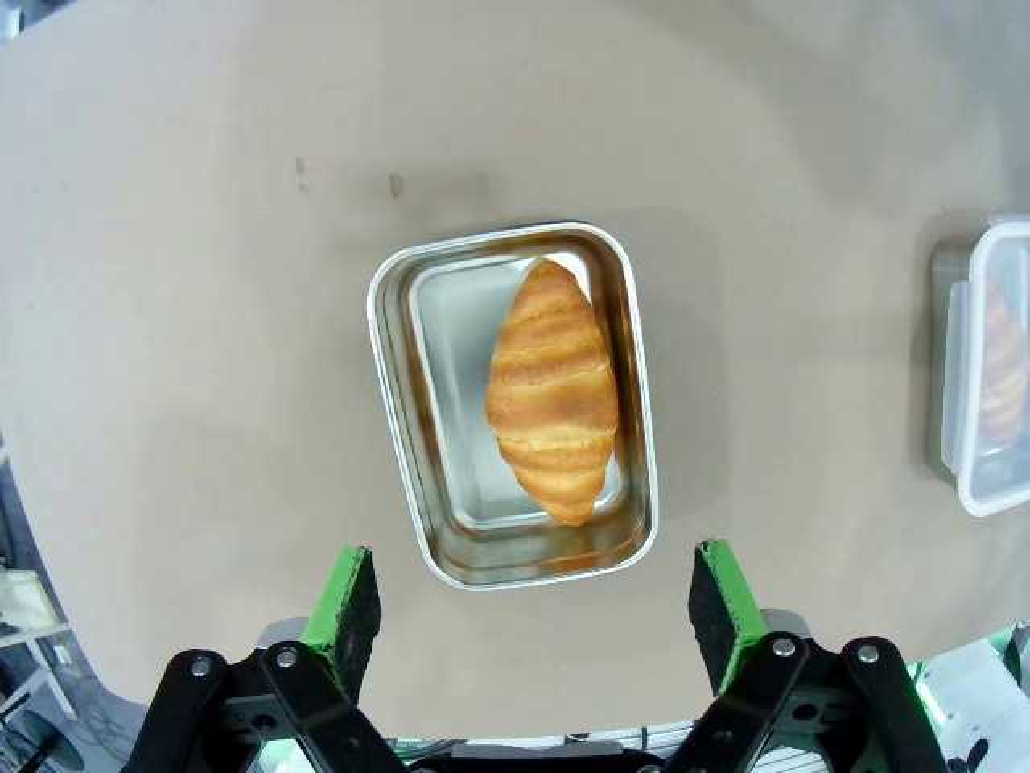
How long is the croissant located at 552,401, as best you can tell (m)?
0.138 meters
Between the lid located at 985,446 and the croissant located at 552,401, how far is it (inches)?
13.0 inches
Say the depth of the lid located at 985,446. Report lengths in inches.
12.9 inches
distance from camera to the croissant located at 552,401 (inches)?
11.4 inches
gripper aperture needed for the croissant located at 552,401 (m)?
0.065 meters
